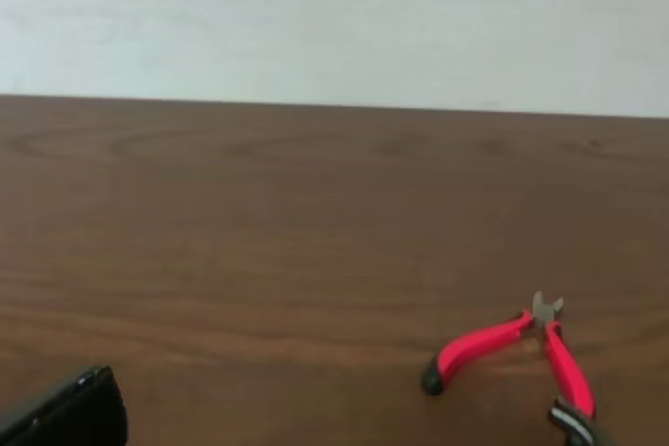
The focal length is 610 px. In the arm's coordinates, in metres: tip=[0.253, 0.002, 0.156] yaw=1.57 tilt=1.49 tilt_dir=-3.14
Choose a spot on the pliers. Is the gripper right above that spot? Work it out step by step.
Pliers: pixel (573, 411)
Spot straight below the gripper: below the picture
Offset right in the picture ≈ 0.082 m
Offset up in the picture ≈ 0.128 m
Picture right, in the arm's axes = (cos(yaw), sin(yaw)) = (cos(1.57), sin(1.57)) = (0.001, 1.000)
Picture up, in the arm's axes = (-sin(yaw), cos(yaw)) = (-1.000, 0.001)
Move = offset right · picture right + offset up · picture up = 0.082 · (0.001, 1.000) + 0.128 · (-1.000, 0.001) = (-0.128, 0.082) m
Goal = tip + move = (0.253, 0.002) + (-0.128, 0.082) = (0.125, 0.084) m
Length of the move = √((-0.128)² + 0.082²) = 0.152 m
Lined up (within 0.02 m)? 0.152 ≥ 0.02, so no
